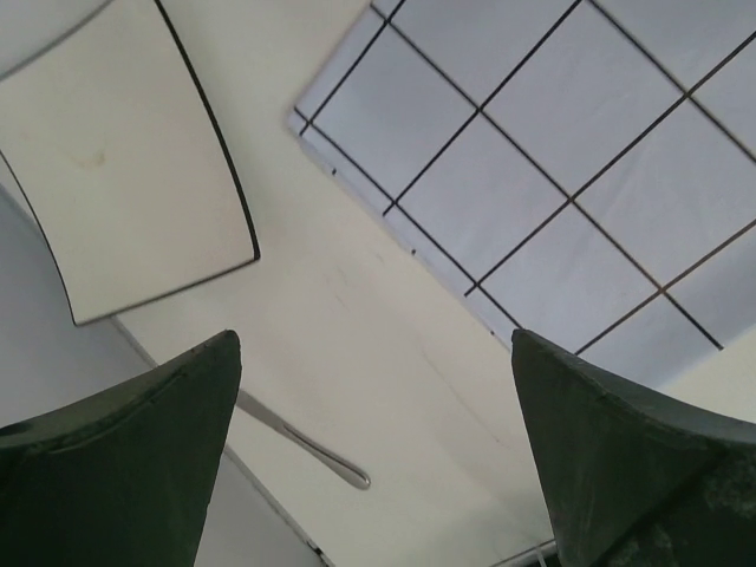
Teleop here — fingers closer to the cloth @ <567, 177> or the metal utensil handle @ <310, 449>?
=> the cloth
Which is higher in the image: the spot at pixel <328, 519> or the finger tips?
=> the finger tips
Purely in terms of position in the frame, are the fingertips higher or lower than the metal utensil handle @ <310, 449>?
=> higher
